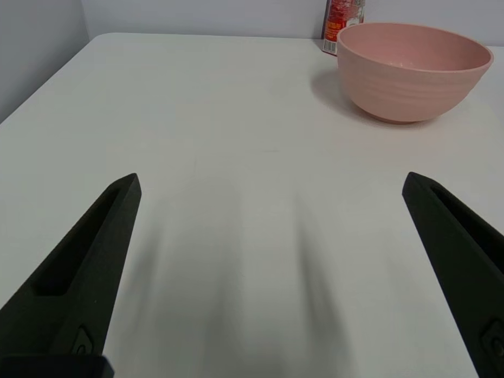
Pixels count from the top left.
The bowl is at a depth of 30.3 cm.
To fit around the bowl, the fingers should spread 12.7 cm.
